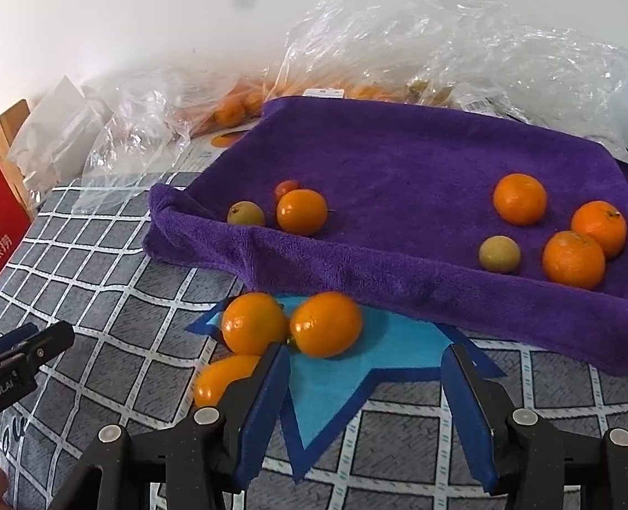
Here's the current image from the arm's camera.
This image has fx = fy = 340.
Say which is nearer to the lens: pixel 389,318 or pixel 307,462.
Answer:
That's pixel 307,462.
How far is pixel 307,462 located from pixel 89,259?
Answer:
I'd say 252 millimeters.
What is the distance between the camera and pixel 147,141?
Answer:
Looks like 347 millimeters.
Tell me the distance from the viewpoint to pixel 97,268.
Answer:
250 millimeters or so.
Does pixel 288,394 fall at a range of less than 220 millimeters from the camera? (yes/no)
Answer:
Yes
distance camera pixel 89,259
Answer:
It's 260 millimeters away.
